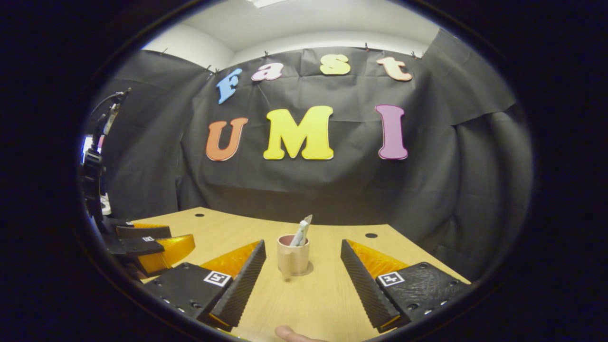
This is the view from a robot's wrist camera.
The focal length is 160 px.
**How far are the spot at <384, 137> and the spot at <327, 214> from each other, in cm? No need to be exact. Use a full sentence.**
The segment joining the spot at <384, 137> and the spot at <327, 214> has a length of 48 centimeters.

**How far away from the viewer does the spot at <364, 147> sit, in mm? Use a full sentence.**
From the lens, the spot at <364, 147> is about 627 millimeters away.

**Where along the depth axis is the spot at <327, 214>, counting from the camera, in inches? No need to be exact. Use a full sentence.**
The depth of the spot at <327, 214> is 27 inches.

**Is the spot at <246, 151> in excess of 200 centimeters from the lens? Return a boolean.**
false

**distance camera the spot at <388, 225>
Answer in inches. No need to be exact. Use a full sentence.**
From where the picture was taken, the spot at <388, 225> is about 24 inches away.

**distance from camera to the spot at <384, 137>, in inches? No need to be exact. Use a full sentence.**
The z-distance from the camera to the spot at <384, 137> is 24 inches.

